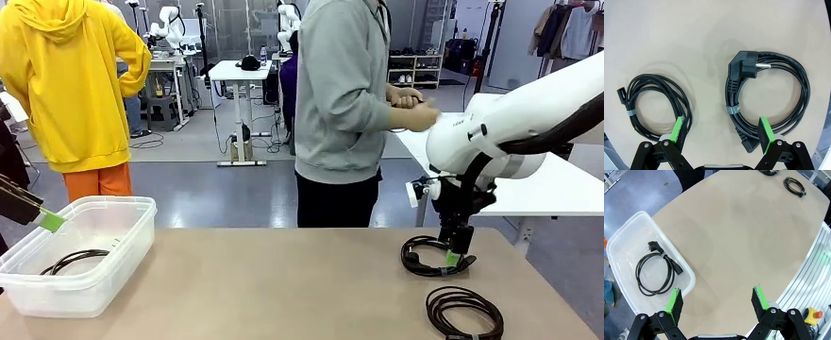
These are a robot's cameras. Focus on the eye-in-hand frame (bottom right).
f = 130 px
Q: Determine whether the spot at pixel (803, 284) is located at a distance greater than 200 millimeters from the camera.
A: Yes
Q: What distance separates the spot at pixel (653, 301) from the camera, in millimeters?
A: 398
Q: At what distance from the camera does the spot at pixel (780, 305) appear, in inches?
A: 21.2
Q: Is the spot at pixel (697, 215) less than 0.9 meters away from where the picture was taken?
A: Yes
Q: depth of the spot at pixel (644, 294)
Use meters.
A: 0.367
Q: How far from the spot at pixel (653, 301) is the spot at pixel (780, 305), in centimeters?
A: 55.2
